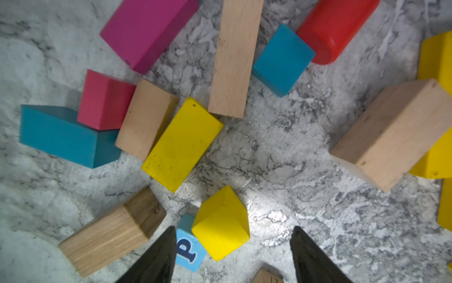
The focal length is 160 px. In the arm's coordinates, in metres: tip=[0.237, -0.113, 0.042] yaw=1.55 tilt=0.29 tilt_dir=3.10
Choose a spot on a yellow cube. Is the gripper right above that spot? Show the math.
Yellow cube: at (220, 223)
Where the gripper would land: (231, 226)
Error right in the picture ≈ -0.006 m
Error up in the picture ≈ 0.001 m
Picture right, in the arm's axes = (cos(yaw), sin(yaw)) = (cos(1.55), sin(1.55)) = (0.021, 1.000)
Picture up, in the arm's axes = (-sin(yaw), cos(yaw)) = (-1.000, 0.021)
Move = error right * picture right + error up * picture up = -0.006 * (0.021, 1.000) + 0.001 * (-1.000, 0.021) = (-0.001, -0.006) m
Target = tip + move = (0.237, -0.113) + (-0.001, -0.006) = (0.236, -0.119) m
Length of the move = sqrt((-0.001)^2 + (-0.006)^2) = 0.006 m
Lined up (within 0.02 m)? 0.006 < 0.02, so yes
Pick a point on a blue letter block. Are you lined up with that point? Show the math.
Blue letter block: at (188, 250)
Where the gripper would land: (231, 226)
Error right in the picture ≈ -0.031 m
Error up in the picture ≈ -0.029 m
Picture right, in the arm's axes = (cos(yaw), sin(yaw)) = (cos(1.55), sin(1.55)) = (0.021, 1.000)
Picture up, in the arm's axes = (-sin(yaw), cos(yaw)) = (-1.000, 0.021)
Move = error right * picture right + error up * picture up = -0.031 * (0.021, 1.000) + (-0.029) * (-1.000, 0.021) = (0.028, -0.032) m
Target = tip + move = (0.237, -0.113) + (0.028, -0.032) = (0.265, -0.145) m
Length of the move = sqrt(0.028^2 + (-0.032)^2) = 0.043 m
Lined up (within 0.02 m)? 0.043 >= 0.02, so no
